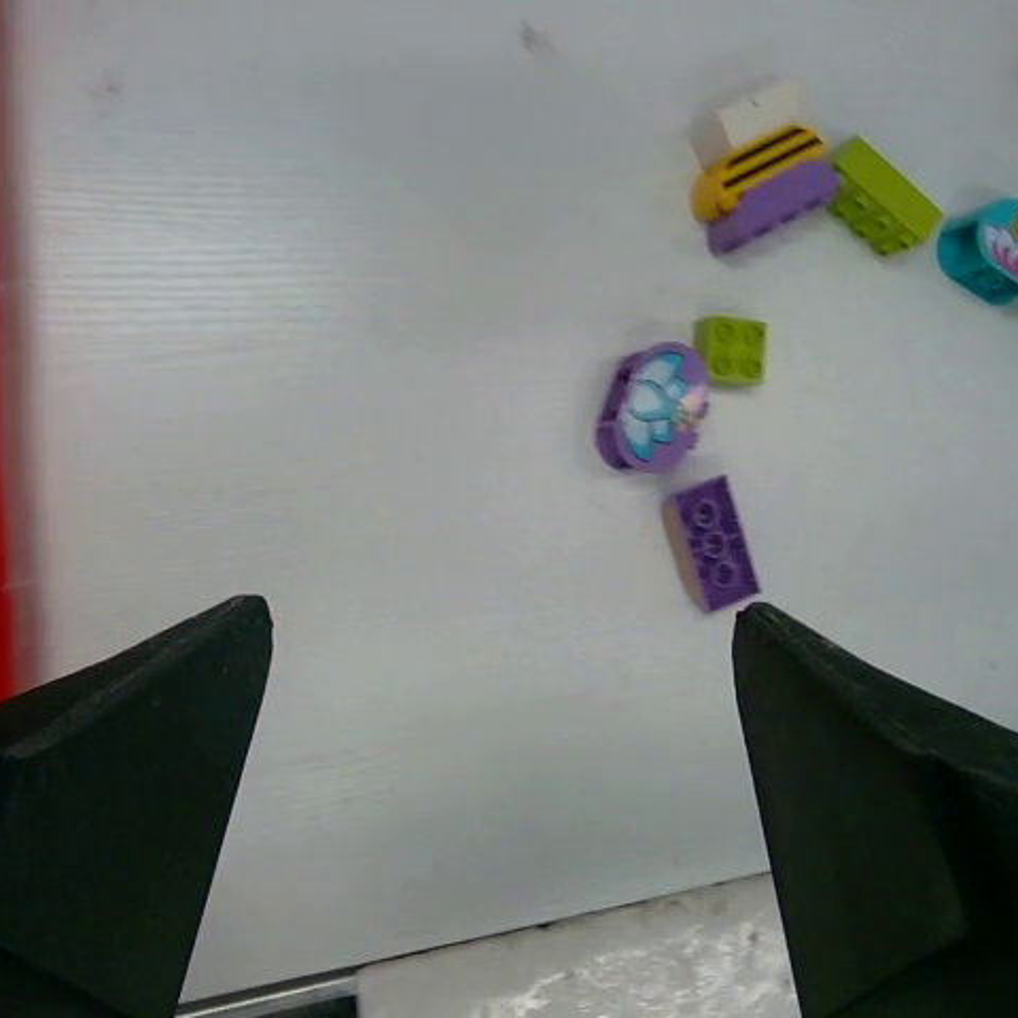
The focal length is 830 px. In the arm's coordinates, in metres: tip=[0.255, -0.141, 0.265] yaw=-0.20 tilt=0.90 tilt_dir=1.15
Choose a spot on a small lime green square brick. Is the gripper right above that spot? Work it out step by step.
Small lime green square brick: at (730, 344)
Where the gripper would land: (371, 551)
Error right in the picture ≈ 0.170 m
Error up in the picture ≈ 0.102 m
Picture right, in the arm's axes = (cos(yaw), sin(yaw)) = (cos(-0.20), sin(-0.20)) = (0.980, -0.199)
Picture up, in the arm's axes = (-sin(yaw), cos(yaw)) = (0.199, 0.980)
Move = error right * picture right + error up * picture up = 0.170 * (0.980, -0.199) + 0.102 * (0.199, 0.980) = (0.187, 0.066) m
Goal = tip + move = (0.255, -0.141) + (0.187, 0.066) = (0.442, -0.075) m
Length of the move = sqrt(0.187^2 + 0.066^2) = 0.198 m
Lined up (within 0.02 m)? 0.198 >= 0.02, so no
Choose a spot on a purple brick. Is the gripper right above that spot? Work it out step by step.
Purple brick: at (811, 185)
Where the gripper would land: (371, 551)
Error right in the picture ≈ 0.205 m
Error up in the picture ≈ 0.178 m
Picture right, in the arm's axes = (cos(yaw), sin(yaw)) = (cos(-0.20), sin(-0.20)) = (0.980, -0.199)
Picture up, in the arm's axes = (-sin(yaw), cos(yaw)) = (0.199, 0.980)
Move = error right * picture right + error up * picture up = 0.205 * (0.980, -0.199) + 0.178 * (0.199, 0.980) = (0.236, 0.134) m
Goal = tip + move = (0.255, -0.141) + (0.236, 0.134) = (0.491, -0.007) m
Length of the move = sqrt(0.236^2 + 0.134^2) = 0.271 m
Lined up (within 0.02 m)? 0.271 >= 0.02, so no
